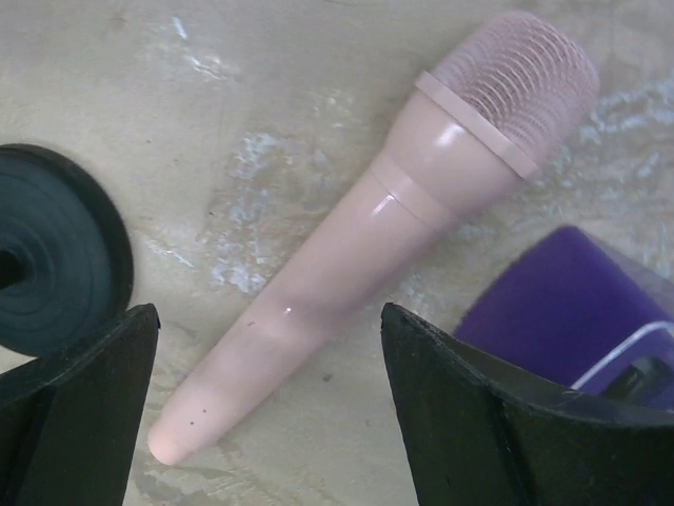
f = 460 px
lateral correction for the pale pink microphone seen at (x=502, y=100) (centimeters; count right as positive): +6.7
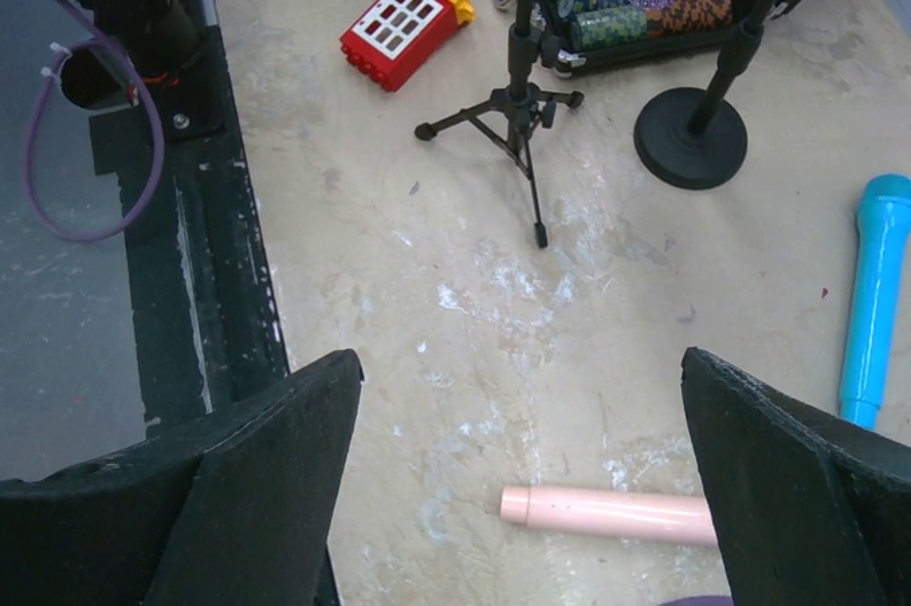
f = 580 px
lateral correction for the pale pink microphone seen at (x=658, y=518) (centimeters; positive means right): +9.9
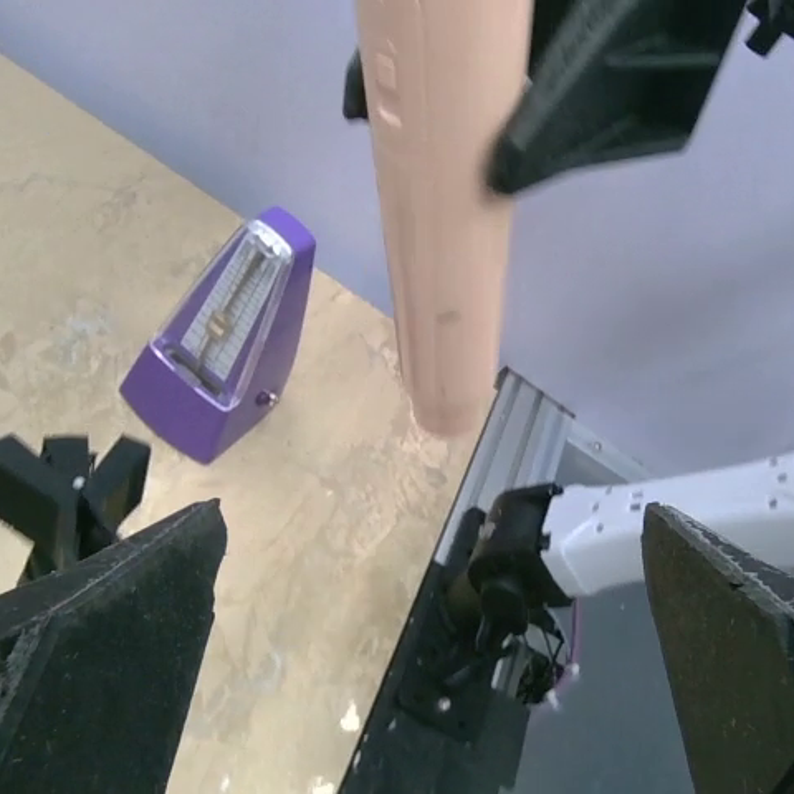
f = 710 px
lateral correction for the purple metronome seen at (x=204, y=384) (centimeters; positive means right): -18.9
